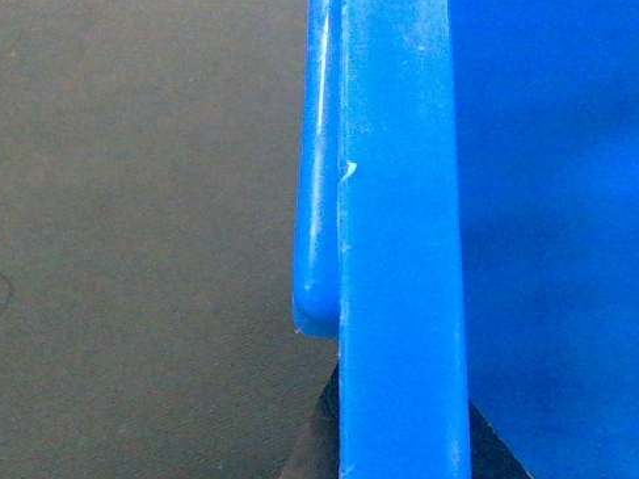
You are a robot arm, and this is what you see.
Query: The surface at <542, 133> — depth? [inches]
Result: 9.8in.
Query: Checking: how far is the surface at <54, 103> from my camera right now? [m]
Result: 0.471m.
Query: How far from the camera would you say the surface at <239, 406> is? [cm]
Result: 30.9cm.
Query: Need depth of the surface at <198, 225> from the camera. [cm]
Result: 38.7cm.
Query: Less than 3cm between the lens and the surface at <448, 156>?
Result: No.
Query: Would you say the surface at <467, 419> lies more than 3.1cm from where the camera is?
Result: Yes.
